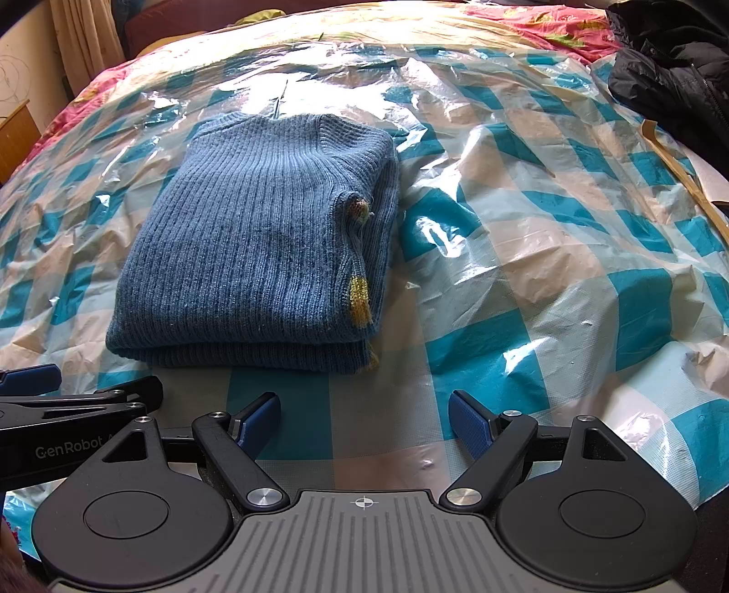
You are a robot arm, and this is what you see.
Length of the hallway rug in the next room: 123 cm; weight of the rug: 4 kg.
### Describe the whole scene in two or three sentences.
A folded blue knit garment with small yellow patches rests on a crinkled, glossy sheet with teal and pale checks. Brightly coloured fabric lies along the far edge, and a black puffy item sits at the upper right. The dark jaws of a gripper with blue pads fill the bottom of the view.

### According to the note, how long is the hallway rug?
123 cm

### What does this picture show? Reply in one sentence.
A folded ribbed knit garment lies on a shiny checked plastic sheet, with a black robotic gripper in the foreground.

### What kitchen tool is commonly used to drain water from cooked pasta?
A colander

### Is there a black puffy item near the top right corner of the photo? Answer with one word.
Yes

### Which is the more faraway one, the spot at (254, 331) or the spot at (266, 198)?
the spot at (266, 198)

